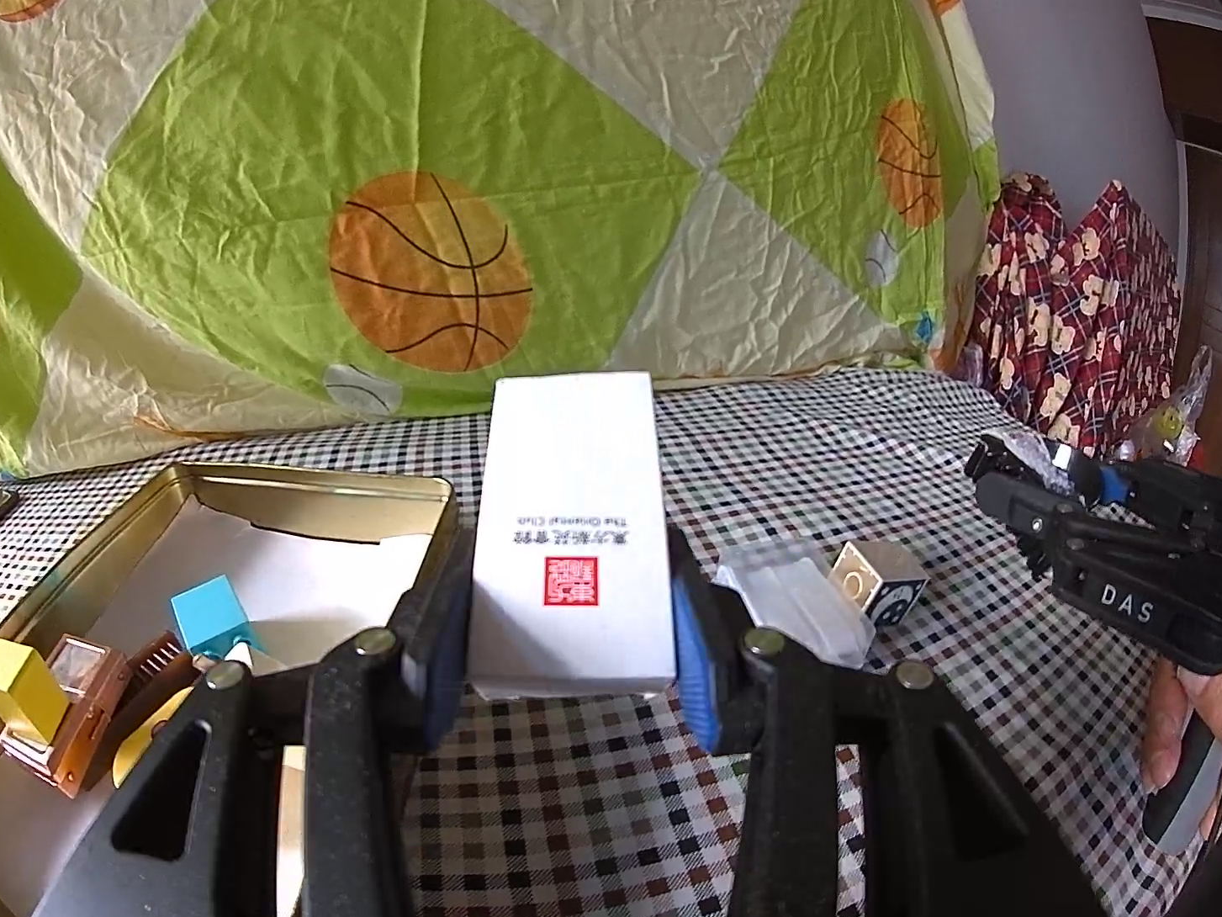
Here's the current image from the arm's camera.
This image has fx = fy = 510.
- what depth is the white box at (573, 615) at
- 9 cm
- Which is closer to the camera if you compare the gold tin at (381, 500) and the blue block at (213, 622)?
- The blue block
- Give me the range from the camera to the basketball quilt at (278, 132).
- 29 cm
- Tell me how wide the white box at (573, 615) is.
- 4 cm
